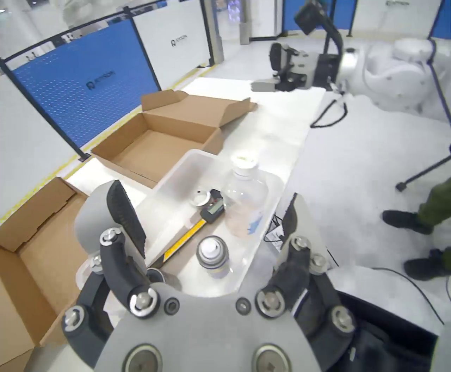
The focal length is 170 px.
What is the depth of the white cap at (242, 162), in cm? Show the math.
Real span ≈ 2.9 cm
Edges: (233, 165), (257, 160)
Apparent span = √((257 − 233)² + (165 − 160)²) = 25 px
Distance = focal length × real span / apparent span = 170 × 2.9 / 25 = 19.7 cm
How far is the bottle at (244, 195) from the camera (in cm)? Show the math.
Real span ≈ 6.3 cm
Edges: (221, 190), (265, 200)
Apparent span = √((265 − 221)² + (200 − 190)²) = 45 px
Distance = focal length × real span / apparent span = 170 × 6.3 / 45 = 23.8 cm
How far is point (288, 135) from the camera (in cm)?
48.0
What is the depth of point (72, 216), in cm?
42.2
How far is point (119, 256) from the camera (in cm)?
7.7
